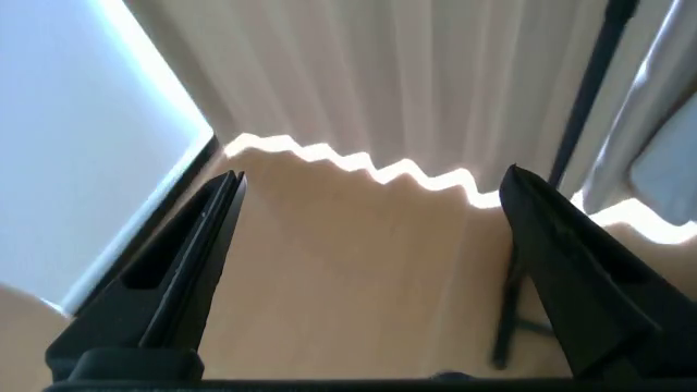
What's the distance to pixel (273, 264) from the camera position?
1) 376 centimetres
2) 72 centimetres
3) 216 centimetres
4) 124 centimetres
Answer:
4
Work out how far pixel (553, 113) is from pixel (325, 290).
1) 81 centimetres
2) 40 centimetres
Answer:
1
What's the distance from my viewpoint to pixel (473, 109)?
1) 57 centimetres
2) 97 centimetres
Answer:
2
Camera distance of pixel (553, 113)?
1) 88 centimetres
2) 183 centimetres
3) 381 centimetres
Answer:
1
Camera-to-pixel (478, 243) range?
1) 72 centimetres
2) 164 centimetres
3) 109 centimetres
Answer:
3
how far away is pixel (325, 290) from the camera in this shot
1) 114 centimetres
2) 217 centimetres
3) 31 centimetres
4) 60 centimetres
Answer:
1
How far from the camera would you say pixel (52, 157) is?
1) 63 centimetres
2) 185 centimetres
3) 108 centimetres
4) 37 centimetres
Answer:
3
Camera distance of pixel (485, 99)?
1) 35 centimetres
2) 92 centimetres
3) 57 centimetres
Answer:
2
